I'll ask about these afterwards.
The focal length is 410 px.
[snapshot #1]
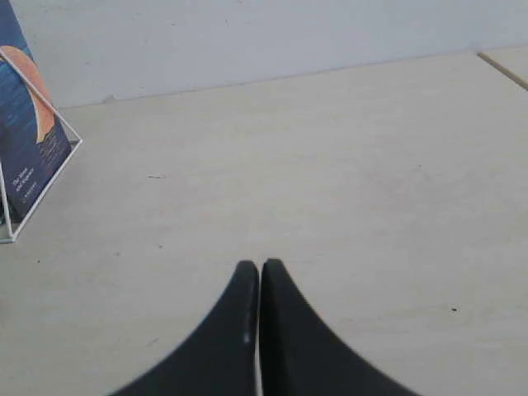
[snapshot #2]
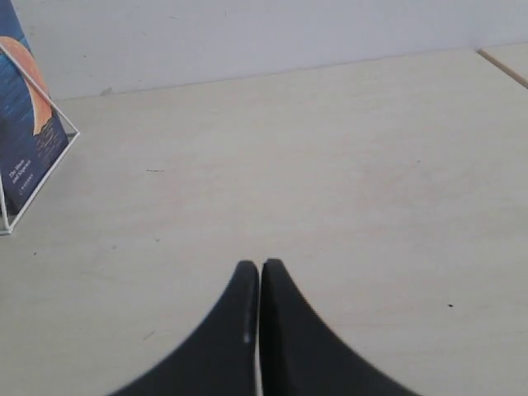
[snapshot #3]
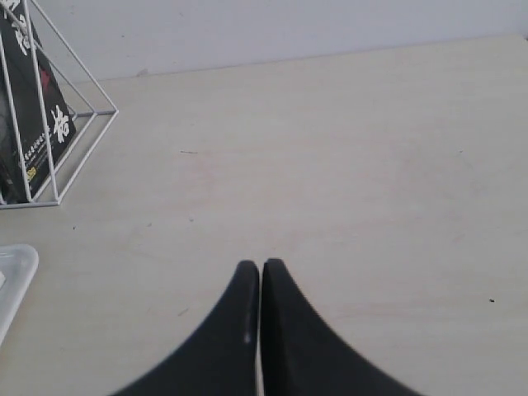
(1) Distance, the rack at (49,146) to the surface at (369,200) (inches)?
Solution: 13.4
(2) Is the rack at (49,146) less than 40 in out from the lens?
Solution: Yes
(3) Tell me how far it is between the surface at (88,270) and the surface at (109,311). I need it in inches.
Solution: 2.0
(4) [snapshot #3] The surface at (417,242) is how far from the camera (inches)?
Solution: 12.9
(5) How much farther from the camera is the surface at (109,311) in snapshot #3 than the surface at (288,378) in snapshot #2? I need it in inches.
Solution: 9.7
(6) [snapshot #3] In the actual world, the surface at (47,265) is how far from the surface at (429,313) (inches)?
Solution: 12.2
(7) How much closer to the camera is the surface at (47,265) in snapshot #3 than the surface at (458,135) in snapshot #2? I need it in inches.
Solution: 3.9
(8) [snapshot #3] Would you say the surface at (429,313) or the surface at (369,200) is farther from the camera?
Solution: surface at (369,200)
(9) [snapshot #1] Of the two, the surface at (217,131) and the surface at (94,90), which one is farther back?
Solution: surface at (94,90)
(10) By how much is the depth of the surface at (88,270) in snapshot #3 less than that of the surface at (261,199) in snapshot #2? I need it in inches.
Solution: 2.3
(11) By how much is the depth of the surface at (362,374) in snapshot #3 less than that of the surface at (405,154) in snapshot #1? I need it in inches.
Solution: 15.0
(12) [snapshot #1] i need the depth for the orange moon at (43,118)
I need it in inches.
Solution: 18.9
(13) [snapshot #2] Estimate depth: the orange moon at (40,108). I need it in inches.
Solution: 18.7
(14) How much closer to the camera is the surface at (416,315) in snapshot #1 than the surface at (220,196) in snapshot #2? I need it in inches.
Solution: 5.0
